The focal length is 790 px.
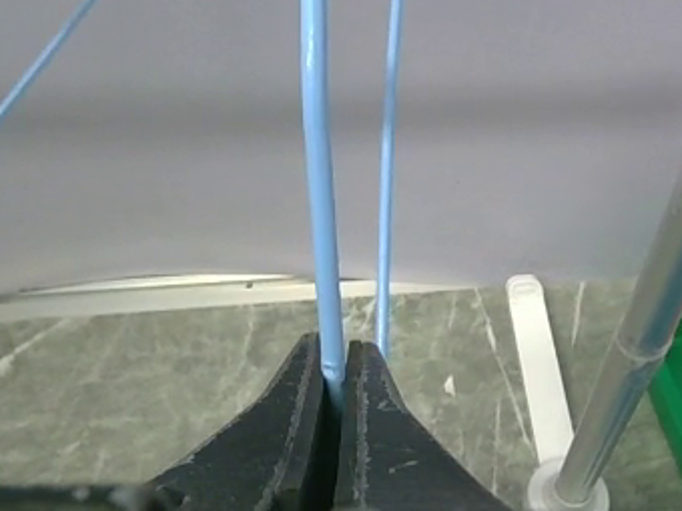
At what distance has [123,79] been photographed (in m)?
0.523

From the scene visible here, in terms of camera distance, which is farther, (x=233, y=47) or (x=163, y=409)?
(x=163, y=409)

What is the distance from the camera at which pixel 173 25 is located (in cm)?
48.9

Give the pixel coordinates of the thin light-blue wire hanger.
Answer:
(313, 79)

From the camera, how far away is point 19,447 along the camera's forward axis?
61.9cm

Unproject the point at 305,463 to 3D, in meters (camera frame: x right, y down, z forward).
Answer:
(-0.004, 0.023, 0.087)

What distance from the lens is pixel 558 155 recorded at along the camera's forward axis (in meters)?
0.572

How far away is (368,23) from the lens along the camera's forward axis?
1.597 feet

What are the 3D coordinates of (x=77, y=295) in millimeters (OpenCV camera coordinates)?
(-231, 35, 699)

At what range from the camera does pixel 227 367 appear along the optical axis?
25.45 inches

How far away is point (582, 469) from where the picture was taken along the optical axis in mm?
463

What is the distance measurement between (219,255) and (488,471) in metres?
0.285

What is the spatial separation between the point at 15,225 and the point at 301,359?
1.885 ft

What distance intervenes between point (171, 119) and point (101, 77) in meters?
0.054

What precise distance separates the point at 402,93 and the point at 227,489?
475 millimetres

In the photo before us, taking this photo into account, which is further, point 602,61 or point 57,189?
point 57,189

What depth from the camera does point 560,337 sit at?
63.9cm

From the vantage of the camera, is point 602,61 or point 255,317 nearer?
point 602,61
